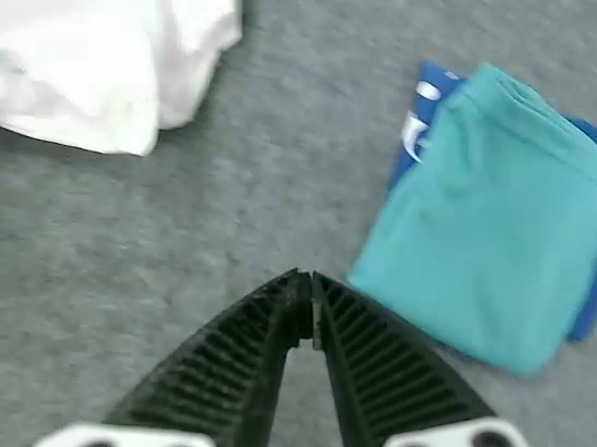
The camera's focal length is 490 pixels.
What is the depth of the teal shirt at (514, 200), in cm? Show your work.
Physical size ≈ 15.9 cm
Endpoints: (435, 338), (563, 118)
Size in pixels = sqrt((563 - 435)^2 + (338 - 118)^2) = 255 px
Depth = focal length * physical size / size in pixels = 490 * 15.9 / 255 = 30.6 cm
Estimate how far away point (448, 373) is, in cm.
9.7
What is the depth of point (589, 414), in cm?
37.6
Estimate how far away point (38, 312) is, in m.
0.266
